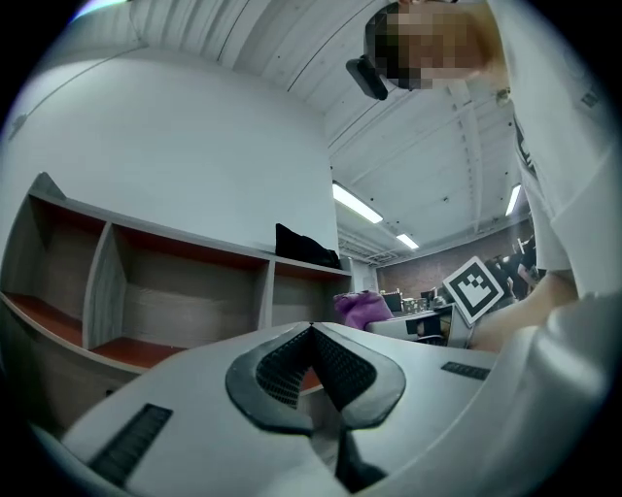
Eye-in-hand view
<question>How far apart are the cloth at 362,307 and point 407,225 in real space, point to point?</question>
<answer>12.5 ft</answer>
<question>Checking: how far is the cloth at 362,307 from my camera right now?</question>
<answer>0.7 ft</answer>
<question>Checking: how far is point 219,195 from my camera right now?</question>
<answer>1.3 ft</answer>
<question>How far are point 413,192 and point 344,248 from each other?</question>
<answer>8.0 ft</answer>
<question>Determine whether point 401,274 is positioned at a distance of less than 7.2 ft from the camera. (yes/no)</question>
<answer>no</answer>
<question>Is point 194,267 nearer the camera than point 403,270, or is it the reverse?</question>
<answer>point 194,267</answer>
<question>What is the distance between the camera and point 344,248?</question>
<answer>14.0 ft</answer>
